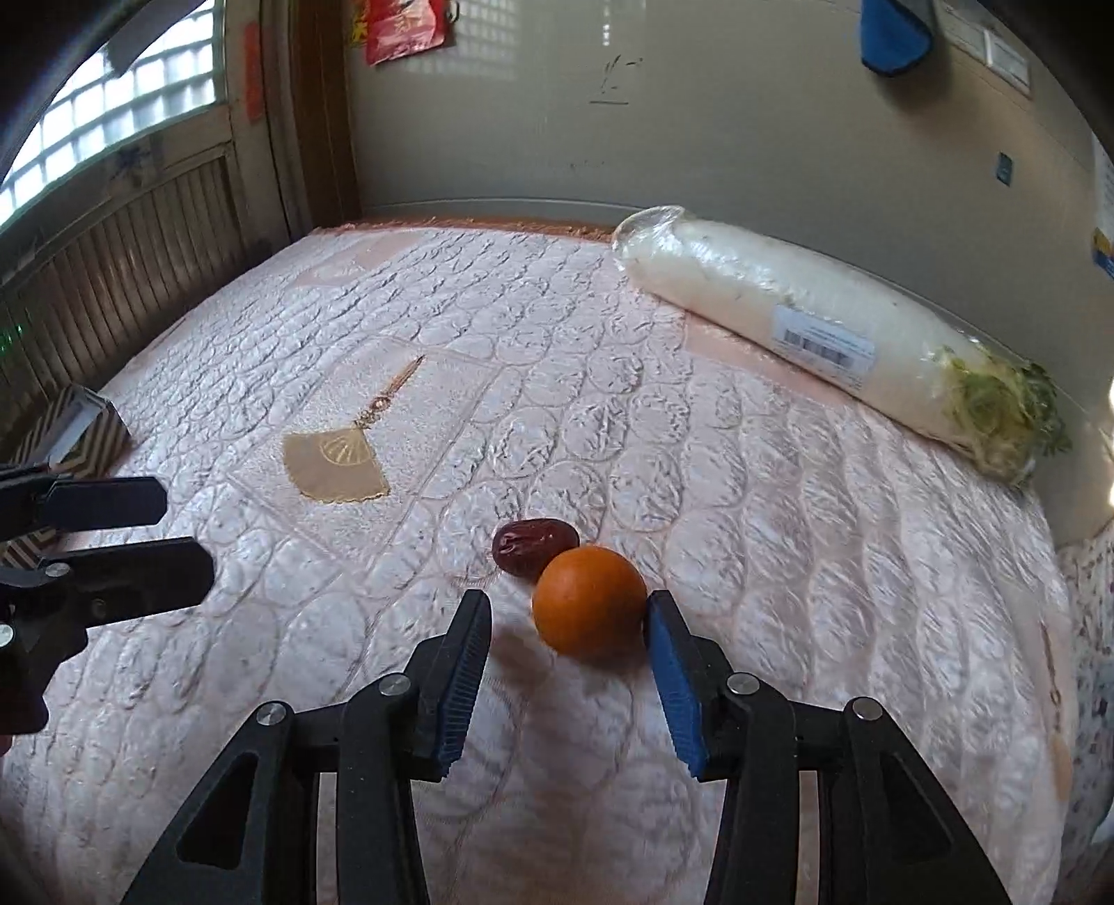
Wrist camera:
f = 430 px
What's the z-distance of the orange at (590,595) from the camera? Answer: 10.8 centimetres
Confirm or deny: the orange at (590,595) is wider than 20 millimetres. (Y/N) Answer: Y
